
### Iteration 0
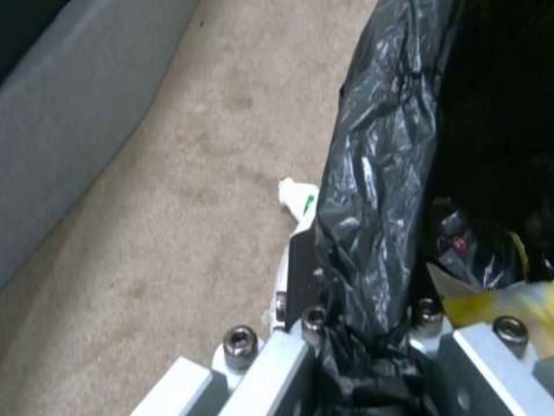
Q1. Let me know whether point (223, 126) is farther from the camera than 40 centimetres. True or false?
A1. true

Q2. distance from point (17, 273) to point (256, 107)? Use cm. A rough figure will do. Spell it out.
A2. forty-two centimetres

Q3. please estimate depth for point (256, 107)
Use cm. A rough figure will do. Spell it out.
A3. sixty-nine centimetres


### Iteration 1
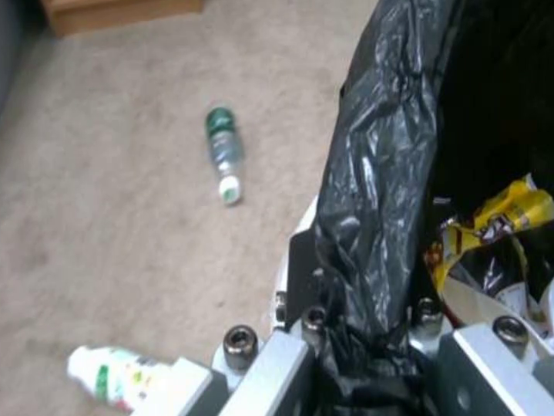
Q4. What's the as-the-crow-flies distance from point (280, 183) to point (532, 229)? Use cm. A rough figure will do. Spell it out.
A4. forty-five centimetres

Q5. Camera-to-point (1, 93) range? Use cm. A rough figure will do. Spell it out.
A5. eighty-eight centimetres

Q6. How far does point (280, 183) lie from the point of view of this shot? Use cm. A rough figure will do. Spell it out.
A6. sixty-five centimetres


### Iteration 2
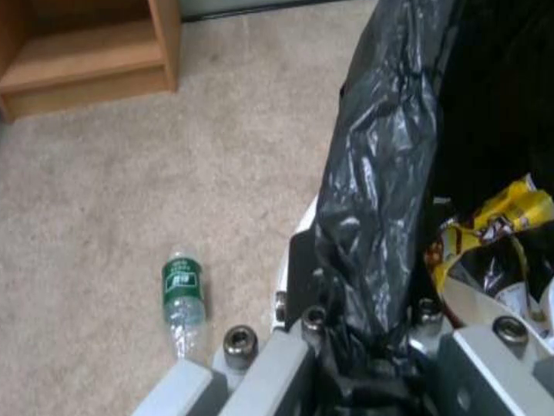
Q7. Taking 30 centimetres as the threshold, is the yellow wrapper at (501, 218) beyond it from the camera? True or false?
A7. false

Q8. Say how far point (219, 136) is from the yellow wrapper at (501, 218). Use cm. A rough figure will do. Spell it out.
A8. sixty-three centimetres

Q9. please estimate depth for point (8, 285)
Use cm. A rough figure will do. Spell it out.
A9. sixty-one centimetres

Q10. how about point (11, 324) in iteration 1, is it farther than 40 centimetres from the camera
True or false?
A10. true

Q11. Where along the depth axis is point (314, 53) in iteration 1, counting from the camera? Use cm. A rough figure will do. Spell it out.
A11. eighty-nine centimetres

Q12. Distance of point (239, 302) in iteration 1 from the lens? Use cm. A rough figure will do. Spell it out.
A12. fifty-three centimetres

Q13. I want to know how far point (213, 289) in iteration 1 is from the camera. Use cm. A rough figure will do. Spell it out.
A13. fifty-four centimetres

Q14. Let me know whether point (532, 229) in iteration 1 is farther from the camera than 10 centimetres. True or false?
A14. true

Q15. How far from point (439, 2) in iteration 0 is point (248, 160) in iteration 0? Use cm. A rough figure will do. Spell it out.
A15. fifty-two centimetres

